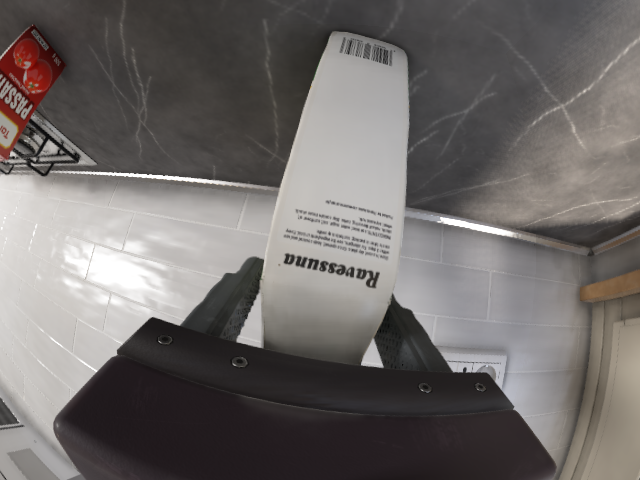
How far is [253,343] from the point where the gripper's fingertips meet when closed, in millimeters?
214

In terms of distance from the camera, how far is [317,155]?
115 millimetres

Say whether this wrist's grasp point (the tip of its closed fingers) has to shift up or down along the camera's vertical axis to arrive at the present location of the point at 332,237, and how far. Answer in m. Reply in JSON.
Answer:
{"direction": "up", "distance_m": 0.033}

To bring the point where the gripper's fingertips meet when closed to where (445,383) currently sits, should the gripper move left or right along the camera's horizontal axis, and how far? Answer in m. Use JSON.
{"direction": "right", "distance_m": 0.040}

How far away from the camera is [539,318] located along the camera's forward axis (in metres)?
0.33

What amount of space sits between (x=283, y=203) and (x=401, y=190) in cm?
5.1

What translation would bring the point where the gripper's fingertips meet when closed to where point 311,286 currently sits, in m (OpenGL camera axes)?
(-0.001, 0.015, 0.083)

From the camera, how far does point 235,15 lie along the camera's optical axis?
140 mm

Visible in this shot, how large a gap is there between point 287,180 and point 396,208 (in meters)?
0.05

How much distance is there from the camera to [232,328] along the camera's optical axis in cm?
10.7

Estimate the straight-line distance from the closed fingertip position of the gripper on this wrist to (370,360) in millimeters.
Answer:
207

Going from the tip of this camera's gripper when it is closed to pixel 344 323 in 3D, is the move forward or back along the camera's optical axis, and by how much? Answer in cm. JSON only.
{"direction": "back", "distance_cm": 8.3}

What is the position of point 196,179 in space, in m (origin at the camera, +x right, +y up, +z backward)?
(-0.203, 0.099, -0.415)

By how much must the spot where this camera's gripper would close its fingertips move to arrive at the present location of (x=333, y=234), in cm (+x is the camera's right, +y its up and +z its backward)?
(0.8, 3.4, 7.7)

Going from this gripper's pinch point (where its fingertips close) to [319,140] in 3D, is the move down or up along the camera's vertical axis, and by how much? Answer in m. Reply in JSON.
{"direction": "up", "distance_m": 0.076}

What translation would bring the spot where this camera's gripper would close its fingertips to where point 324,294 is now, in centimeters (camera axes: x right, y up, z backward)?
(0.4, 1.2, 8.3)

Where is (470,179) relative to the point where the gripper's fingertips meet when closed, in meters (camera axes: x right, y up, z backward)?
(0.174, 0.101, -0.094)

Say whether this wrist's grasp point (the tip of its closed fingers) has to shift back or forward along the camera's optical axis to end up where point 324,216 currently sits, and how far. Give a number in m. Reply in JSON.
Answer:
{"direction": "back", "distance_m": 0.076}

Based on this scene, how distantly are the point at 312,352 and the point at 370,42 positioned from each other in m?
0.18

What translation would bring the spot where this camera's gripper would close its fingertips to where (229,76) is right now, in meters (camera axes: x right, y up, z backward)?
(-0.076, 0.173, -0.017)
